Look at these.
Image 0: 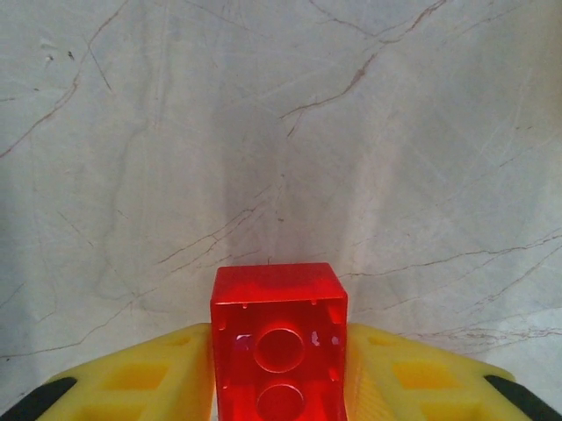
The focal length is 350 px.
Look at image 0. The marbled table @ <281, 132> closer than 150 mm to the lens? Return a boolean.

true

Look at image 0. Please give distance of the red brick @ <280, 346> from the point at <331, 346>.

13 mm

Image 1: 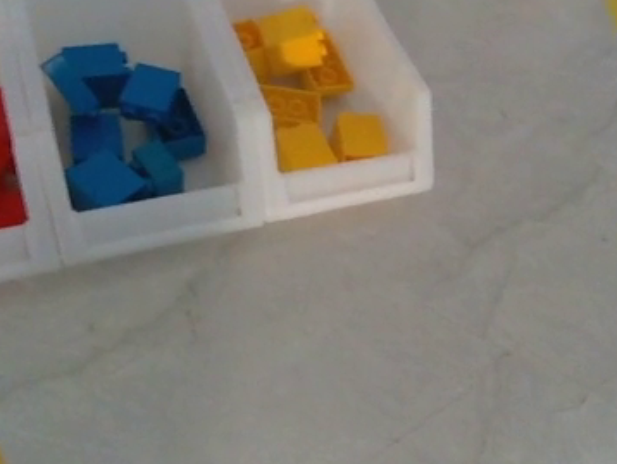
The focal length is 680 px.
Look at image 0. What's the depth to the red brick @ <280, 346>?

84 mm

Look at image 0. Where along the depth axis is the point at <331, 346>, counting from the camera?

85 mm

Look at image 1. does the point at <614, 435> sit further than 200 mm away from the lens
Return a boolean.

true

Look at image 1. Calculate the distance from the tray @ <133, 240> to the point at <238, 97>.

105 mm

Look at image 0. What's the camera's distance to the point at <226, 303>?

78 mm

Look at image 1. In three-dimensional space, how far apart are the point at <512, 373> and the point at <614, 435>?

70 mm

